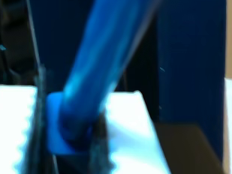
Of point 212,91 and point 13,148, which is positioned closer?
point 13,148

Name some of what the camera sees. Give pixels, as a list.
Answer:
- cable [97,58]

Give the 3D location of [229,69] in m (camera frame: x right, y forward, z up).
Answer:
(0.086, 0.359, 0.013)

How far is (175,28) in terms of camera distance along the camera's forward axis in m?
0.442

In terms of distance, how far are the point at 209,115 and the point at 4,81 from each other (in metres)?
0.197

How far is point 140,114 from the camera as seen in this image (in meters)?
0.098

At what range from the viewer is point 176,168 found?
81 millimetres

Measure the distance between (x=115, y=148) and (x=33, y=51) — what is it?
29.4 centimetres

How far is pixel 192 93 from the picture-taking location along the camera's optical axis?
454 mm

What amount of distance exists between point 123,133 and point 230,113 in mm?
304

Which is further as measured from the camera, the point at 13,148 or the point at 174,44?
the point at 174,44

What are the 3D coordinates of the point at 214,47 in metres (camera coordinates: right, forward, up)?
(0.084, 0.405, 0.034)

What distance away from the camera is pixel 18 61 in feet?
1.191

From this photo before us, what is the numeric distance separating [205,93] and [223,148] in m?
0.055

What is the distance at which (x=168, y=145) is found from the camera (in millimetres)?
88

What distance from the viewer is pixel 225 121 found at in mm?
389

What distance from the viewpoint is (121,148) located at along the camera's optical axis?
0.084 m
